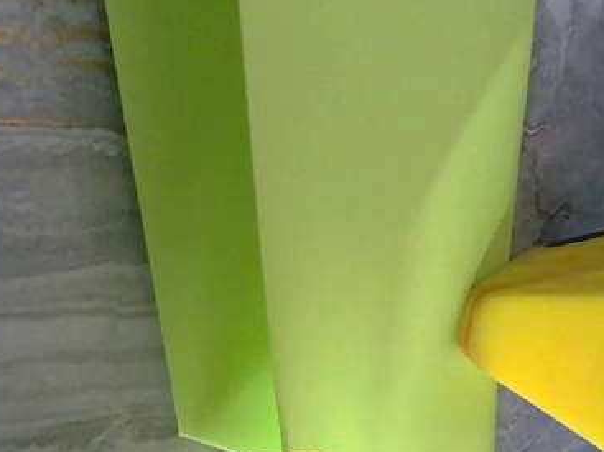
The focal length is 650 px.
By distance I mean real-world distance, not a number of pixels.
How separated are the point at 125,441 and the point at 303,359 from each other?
0.027m

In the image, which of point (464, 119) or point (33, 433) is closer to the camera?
point (33, 433)

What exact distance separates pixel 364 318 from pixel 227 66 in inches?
1.88

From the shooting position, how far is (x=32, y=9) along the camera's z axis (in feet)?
0.212

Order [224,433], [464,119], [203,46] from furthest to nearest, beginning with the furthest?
[464,119] > [224,433] > [203,46]

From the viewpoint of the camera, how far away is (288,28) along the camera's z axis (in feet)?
0.219

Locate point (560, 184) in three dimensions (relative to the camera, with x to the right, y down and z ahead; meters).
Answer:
(0.065, -0.010, 0.167)

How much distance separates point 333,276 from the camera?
85mm

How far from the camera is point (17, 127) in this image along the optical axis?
6.6 cm

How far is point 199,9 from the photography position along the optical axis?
6.1 cm

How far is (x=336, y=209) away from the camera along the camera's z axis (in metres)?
0.082

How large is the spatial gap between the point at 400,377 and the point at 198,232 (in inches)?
2.25

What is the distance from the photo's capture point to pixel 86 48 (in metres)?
0.070

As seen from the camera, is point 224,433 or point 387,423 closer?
point 224,433

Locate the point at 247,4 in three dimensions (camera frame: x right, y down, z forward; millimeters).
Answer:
(-5, -21, 60)

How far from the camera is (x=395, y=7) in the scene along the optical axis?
0.085 meters

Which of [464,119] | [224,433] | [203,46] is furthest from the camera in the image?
[464,119]

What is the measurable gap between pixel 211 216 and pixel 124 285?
1.8 cm

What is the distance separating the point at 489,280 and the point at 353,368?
2.15 inches

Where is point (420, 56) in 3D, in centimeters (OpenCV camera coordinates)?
(1.7, -2.4, 9.3)

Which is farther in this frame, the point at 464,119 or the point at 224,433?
the point at 464,119

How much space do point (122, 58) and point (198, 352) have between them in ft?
0.119

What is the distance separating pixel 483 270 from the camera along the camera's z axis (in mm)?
139
